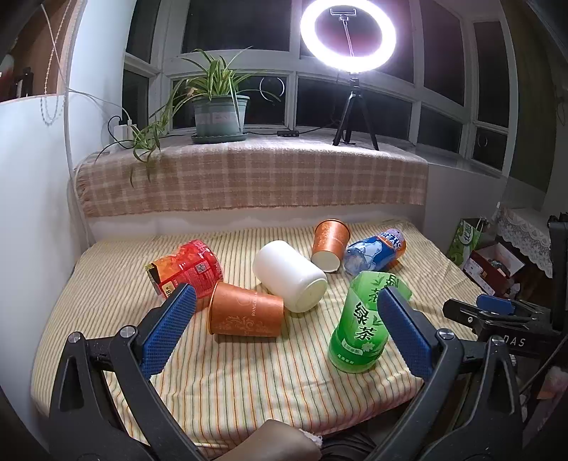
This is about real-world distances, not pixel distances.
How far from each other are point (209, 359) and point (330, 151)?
44.5cm

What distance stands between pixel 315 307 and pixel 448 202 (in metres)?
0.635

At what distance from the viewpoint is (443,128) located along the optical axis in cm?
130.9

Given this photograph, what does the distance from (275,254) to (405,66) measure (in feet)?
5.314

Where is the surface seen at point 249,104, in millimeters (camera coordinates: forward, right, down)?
(1075, -194, -670)

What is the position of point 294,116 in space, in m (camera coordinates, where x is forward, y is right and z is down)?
(1.103, 0.052, -0.601)

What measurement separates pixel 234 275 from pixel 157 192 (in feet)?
0.833

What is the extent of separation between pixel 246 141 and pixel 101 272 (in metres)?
0.442

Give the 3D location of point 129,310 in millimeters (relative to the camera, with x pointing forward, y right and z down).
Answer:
(262, -247, 136)

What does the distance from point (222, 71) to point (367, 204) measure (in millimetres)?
501

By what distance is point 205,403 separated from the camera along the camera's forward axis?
0.542ft

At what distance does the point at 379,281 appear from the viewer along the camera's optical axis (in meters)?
0.190

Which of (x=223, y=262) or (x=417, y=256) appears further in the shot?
(x=417, y=256)

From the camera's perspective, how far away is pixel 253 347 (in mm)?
244

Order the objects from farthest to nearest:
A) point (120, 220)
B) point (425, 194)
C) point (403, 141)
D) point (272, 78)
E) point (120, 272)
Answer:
1. point (403, 141)
2. point (272, 78)
3. point (425, 194)
4. point (120, 220)
5. point (120, 272)

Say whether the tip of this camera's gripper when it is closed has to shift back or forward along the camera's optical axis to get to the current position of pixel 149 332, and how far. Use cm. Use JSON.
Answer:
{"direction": "back", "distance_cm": 6.8}

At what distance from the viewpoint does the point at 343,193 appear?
1.660ft

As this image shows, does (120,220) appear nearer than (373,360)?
No

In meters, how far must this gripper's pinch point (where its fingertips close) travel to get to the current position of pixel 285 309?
0.197

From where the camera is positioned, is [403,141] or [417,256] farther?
[403,141]

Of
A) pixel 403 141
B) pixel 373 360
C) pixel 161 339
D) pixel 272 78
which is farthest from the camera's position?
pixel 403 141

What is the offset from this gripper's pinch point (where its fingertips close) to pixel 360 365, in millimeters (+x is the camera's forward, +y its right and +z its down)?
(67, 86, 123)

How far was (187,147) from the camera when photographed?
42.0 cm

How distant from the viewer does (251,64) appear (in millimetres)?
915

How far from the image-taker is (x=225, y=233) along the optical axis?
488 millimetres

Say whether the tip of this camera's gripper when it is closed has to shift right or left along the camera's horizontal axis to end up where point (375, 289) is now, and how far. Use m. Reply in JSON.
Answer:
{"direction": "right", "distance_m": 0.084}

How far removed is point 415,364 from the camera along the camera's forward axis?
63mm
